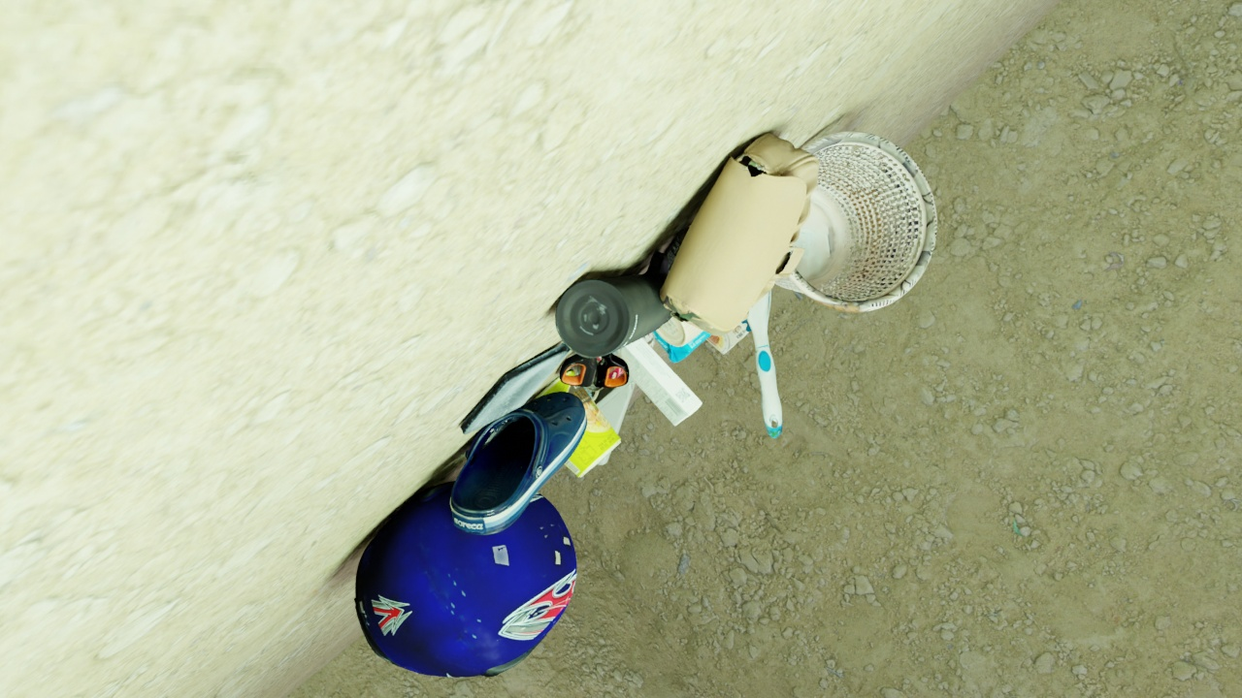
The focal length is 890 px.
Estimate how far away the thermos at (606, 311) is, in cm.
87.7
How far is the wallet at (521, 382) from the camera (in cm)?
95.2
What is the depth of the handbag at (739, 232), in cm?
87.2
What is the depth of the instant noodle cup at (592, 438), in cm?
124.8
